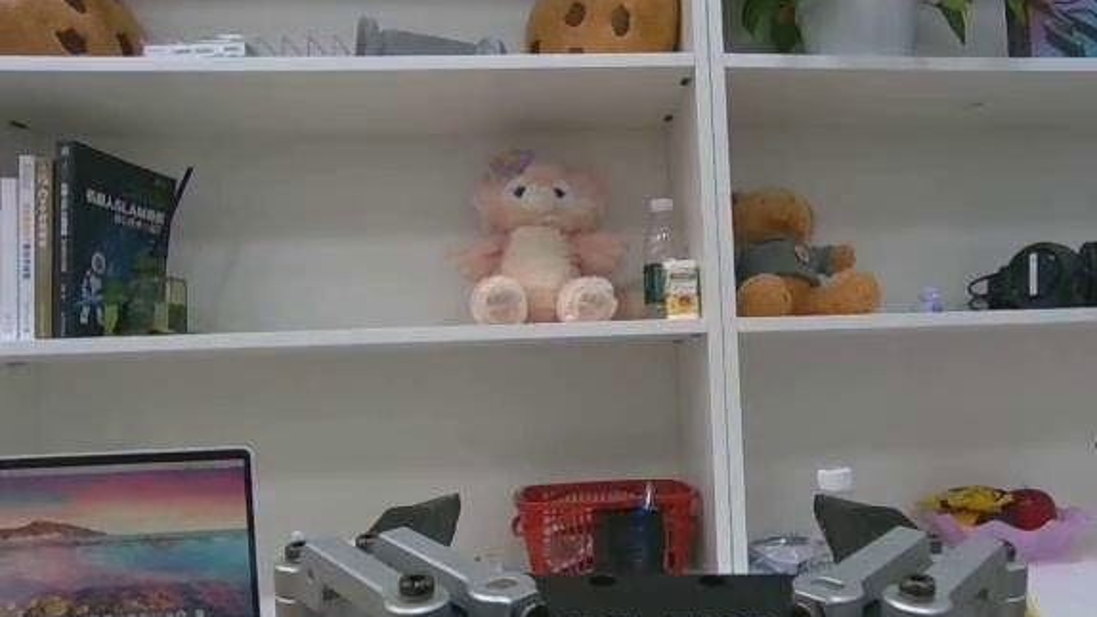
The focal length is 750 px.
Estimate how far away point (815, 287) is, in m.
1.084
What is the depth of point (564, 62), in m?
0.950
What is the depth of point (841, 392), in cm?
120.3
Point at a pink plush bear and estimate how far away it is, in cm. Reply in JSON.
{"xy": [541, 266], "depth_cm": 102.7}
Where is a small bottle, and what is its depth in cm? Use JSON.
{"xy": [660, 237], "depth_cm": 105.0}
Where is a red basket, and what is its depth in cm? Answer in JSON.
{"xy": [555, 522], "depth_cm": 97.4}
